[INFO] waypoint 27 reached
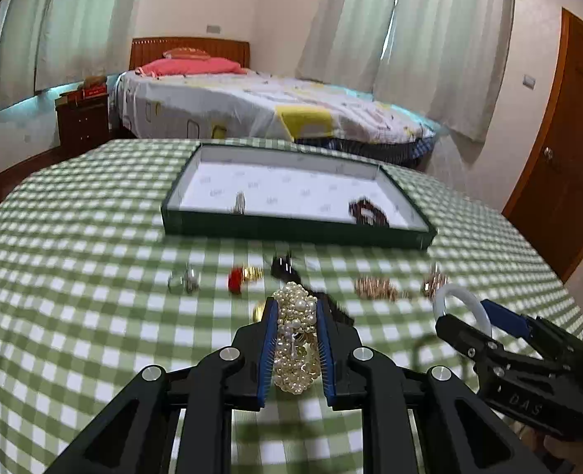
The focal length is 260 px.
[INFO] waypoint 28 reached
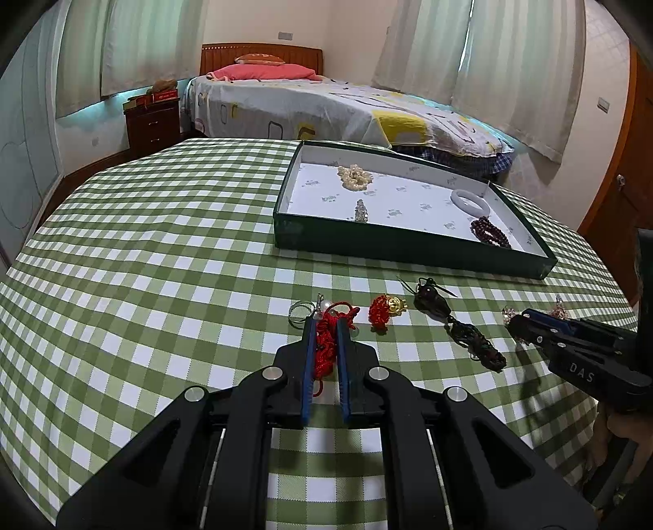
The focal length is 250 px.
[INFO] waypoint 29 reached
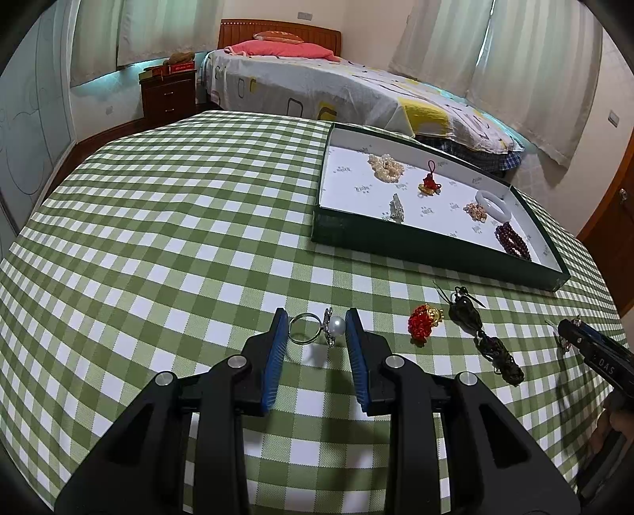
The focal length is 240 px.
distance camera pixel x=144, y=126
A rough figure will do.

Pixel x=144, y=126 lies at roughly 1.47 m from the camera.

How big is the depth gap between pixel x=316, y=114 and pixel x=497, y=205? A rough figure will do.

The distance from the camera to pixel x=316, y=114 exceeds that to pixel x=497, y=205 by 0.34 m.

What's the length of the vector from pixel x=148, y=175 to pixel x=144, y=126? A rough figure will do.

The real-world distance between pixel x=148, y=175 and pixel x=144, y=126 is approximately 2.05 m.

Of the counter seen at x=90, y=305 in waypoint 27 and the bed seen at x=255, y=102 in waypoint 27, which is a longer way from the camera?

Comparing how far the counter seen at x=90, y=305 in waypoint 27 and the bed seen at x=255, y=102 in waypoint 27 are from the camera, the farther is the bed.

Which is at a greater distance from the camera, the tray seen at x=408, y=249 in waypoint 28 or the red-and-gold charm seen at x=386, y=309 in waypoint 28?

Of the tray seen at x=408, y=249 in waypoint 28 and the red-and-gold charm seen at x=386, y=309 in waypoint 28, the one with the larger depth is the tray.

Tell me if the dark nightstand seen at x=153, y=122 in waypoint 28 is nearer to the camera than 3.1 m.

yes

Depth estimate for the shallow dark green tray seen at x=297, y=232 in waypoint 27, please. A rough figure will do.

In camera coordinates, the shallow dark green tray seen at x=297, y=232 in waypoint 27 has a depth of 0.27 m.

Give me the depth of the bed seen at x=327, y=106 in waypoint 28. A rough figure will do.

The depth at the bed seen at x=327, y=106 in waypoint 28 is 0.57 m.

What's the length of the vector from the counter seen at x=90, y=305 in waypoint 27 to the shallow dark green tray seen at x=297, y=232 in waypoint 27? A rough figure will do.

distance from the counter seen at x=90, y=305 in waypoint 27 to the shallow dark green tray seen at x=297, y=232 in waypoint 27 is roughly 0.22 m

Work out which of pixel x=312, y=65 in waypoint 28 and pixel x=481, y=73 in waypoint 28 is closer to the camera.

Of pixel x=312, y=65 in waypoint 28 and pixel x=481, y=73 in waypoint 28, the camera is closer to pixel x=481, y=73 in waypoint 28.

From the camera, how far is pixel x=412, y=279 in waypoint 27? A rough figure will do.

The estimated depth of pixel x=412, y=279 in waypoint 27 from the camera is 0.26 m.

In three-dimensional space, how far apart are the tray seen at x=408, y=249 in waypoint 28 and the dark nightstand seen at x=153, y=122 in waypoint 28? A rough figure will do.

The direct distance between the tray seen at x=408, y=249 in waypoint 28 and the dark nightstand seen at x=153, y=122 in waypoint 28 works out to 2.06 m.

